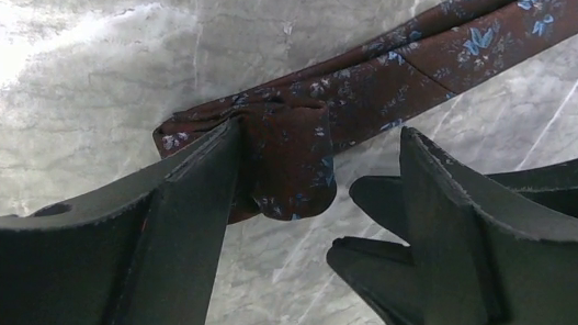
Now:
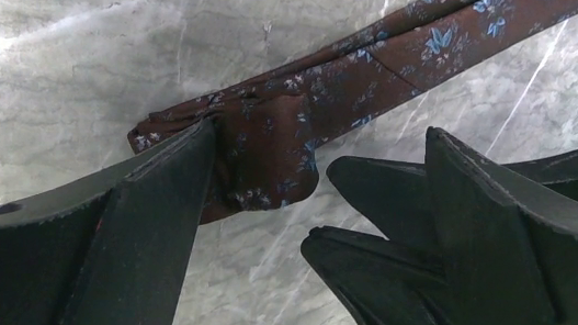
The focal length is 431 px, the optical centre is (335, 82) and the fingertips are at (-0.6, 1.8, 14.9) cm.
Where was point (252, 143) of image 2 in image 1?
[268, 152]
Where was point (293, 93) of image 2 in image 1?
[313, 104]
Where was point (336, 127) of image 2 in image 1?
[363, 131]
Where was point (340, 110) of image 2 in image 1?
[368, 114]
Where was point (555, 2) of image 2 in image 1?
out of view
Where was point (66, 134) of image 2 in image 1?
[85, 141]
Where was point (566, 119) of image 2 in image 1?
out of view
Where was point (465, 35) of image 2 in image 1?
[507, 35]
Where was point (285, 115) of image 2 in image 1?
[302, 128]
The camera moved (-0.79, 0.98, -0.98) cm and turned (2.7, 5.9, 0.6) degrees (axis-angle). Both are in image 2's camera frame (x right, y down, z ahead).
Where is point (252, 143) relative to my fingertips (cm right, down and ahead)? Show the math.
In image 1: (268, 152)
Lens distortion: small
Corrected for the turn = (268, 152) rotated by (-2.7, -5.9, -0.6) degrees = (222, 176)
Parallax in y = 176 - 143 = 33 px
Pixels from centre = 176 - 82 = 94 px
Depth = (focal length × move down - pixels from centre × move ahead) / parallax = (431 × 0.98 - 94 × (-0.98)) / 33 = (422.38 - (-92.12)) / 33 = 514.5 / 33 = 15.6 cm
Right of the camera = (x - centre x) × depth / focal length = (252 - 335) × 15.6 / 431 = -3.0 cm
Down from the camera = (y - centre y) × depth / focal length = (143 - 82) × 15.6 / 431 = 2.2 cm
From the fingertips = (right, down, depth) - fingertips = (-3.0, 2.2, 15.6) - (-0.6, 1.8, 14.9) = (-2.4, 0.4, 0.7) cm
Between the fingers? maybe
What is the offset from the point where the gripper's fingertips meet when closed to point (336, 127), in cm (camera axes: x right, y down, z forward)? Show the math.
In image 1: (363, 131)
Lens distortion: small
Corrected for the turn = (363, 131) rotated by (-2.7, -5.9, -0.6) degrees = (319, 152)
Parallax in y = 152 - 127 = 25 px
Pixels from centre = 152 - 82 = 70 px
Depth = (focal length × move down - pixels from centre × move ahead) / parallax = (431 × 0.98 - 70 × (-0.98)) / 25 = (422.38 - (-68.6)) / 25 = 490.98 / 25 = 19.6 cm
Right of the camera = (x - centre x) × depth / focal length = (336 - 335) × 19.6 / 431 = 0.0 cm
Down from the camera = (y - centre y) × depth / focal length = (127 - 82) × 19.6 / 431 = 2.0 cm
From the fingertips = (right, down, depth) - fingertips = (0.0, 2.0, 19.6) - (-0.6, 1.8, 14.9) = (0.6, 0.2, 4.7) cm
Between the fingers? no
